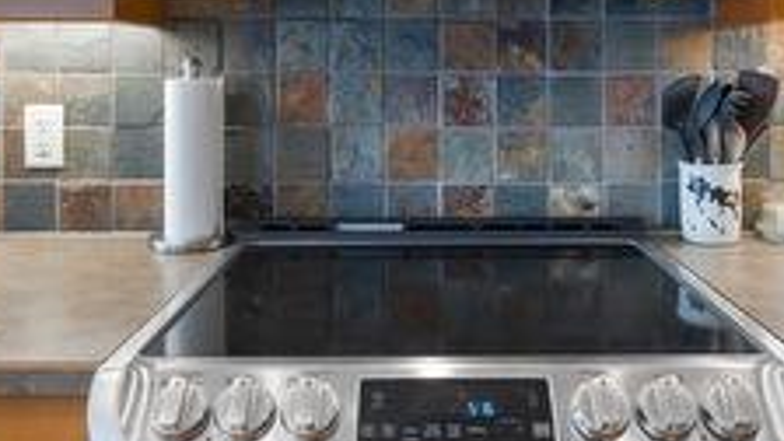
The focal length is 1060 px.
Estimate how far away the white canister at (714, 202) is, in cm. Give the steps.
Edges: (710, 164), (710, 245)
True size ≈ 12.9 cm
Size in pixels = 245 - 164 = 81 px
Distance from the camera = focal length × true size / size in pixels = 1060 × 12.9 / 81 = 168.8 cm
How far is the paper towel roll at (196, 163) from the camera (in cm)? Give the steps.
Edges: (196, 75), (191, 250)
True size ≈ 27.3 cm
Size in pixels = √((196 - 191)² + (250 - 75)²) = 175 px
Distance from the camera = focal length × true size / size in pixels = 1060 × 27.3 / 175 = 165.4 cm
